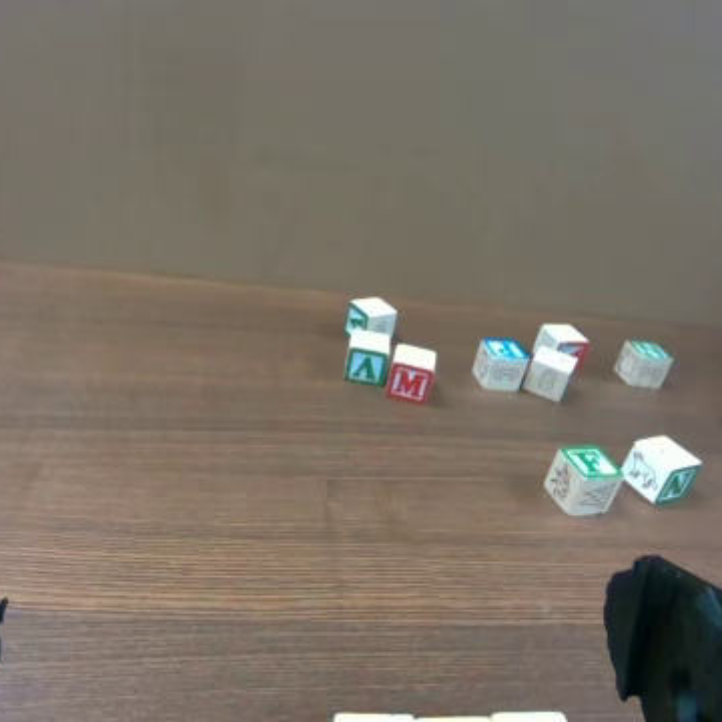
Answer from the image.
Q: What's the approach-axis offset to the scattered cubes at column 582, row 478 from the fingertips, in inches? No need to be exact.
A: ~9 inches
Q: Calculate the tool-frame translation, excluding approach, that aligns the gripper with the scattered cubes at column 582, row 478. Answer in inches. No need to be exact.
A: right by 6 inches; down by 6 inches
